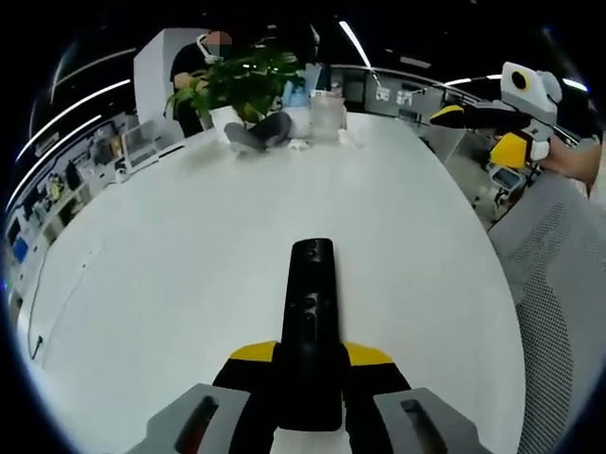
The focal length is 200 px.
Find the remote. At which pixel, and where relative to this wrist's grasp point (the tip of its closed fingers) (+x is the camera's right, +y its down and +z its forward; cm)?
(310,331), offset (0.1, 0.3, -1.1)

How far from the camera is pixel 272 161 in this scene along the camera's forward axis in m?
0.38

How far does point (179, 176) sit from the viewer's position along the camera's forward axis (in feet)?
1.21

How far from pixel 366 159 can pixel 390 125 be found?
2.086 ft

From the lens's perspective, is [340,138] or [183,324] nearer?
[183,324]

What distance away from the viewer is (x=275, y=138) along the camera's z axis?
447 millimetres

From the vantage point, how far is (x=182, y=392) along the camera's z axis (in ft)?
0.29

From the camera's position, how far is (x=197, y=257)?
18.7 cm

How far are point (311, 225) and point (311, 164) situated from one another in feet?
0.63

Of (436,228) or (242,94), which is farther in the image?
(242,94)

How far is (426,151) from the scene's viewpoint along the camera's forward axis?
1.606 feet

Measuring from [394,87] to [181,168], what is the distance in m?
5.79

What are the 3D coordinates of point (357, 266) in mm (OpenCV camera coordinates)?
(40, 21, 180)

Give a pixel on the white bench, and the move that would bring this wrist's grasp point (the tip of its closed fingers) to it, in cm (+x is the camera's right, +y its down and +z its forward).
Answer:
[170, 284], offset (-14.0, -1.0, 3.6)

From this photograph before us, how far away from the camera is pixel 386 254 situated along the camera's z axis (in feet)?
0.62

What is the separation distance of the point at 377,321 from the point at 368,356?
5.9 cm

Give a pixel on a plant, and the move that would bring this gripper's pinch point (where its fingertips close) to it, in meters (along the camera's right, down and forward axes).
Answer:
[242,81], offset (-0.166, -0.437, 0.216)

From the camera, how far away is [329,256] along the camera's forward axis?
0.17 meters

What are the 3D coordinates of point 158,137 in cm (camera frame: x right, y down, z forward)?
(-172.9, -118.4, 149.9)

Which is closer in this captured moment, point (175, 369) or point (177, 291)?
point (175, 369)
